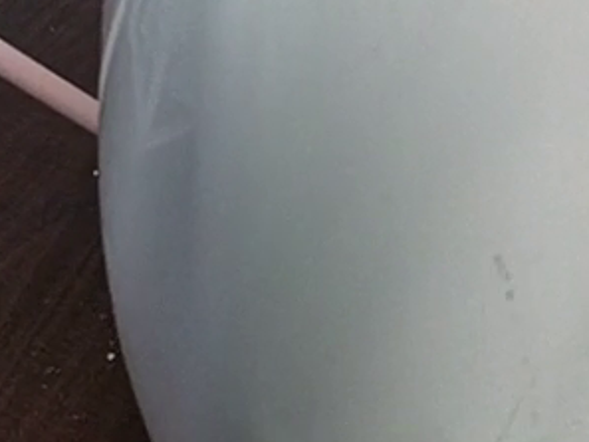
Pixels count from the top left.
1. Work out how far the spot at pixel (92, 161) is from the camera's viewpoint. No need to be exact. Write numbers in words.
thirteen inches
2. Give an estimate of the distance between the spot at pixel (580, 437) and the spot at pixel (395, 106). No need to be exact. Write numbers in words.
three inches
3. Work out how far the spot at pixel (580, 437) is from the camera's viewpoint. No need to be exact. Write numbers in words.
four inches
4. How far does the camera sit from the spot at pixel (584, 36)? No need to be exact. Write numbers in words.
three inches
5. Does the spot at pixel (469, 10) appear closer to the camera than the spot at pixel (114, 383) in this picture? True or false?
true
